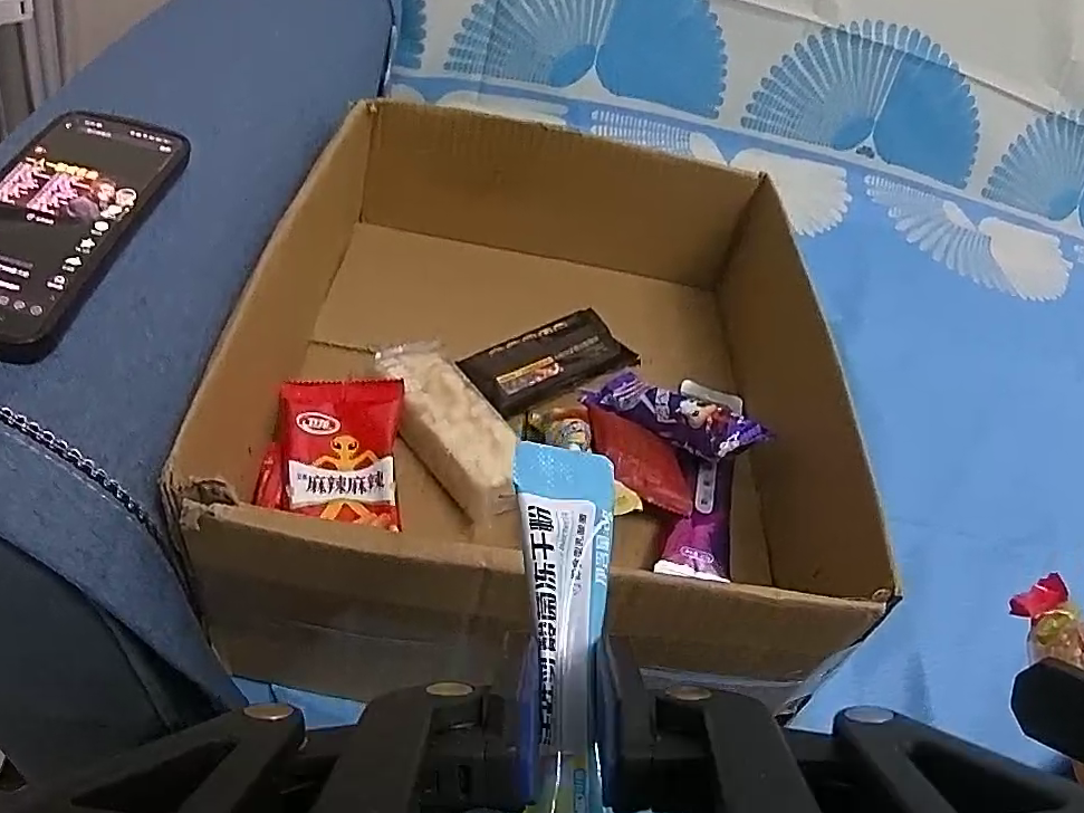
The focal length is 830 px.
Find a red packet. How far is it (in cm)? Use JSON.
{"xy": [334, 433], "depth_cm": 41.1}
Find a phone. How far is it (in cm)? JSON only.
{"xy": [24, 251], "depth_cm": 27.3}
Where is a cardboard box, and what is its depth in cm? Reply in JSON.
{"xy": [452, 227], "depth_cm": 57.2}
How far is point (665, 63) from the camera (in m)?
0.754
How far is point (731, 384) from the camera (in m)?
0.535
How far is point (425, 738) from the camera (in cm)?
9.0
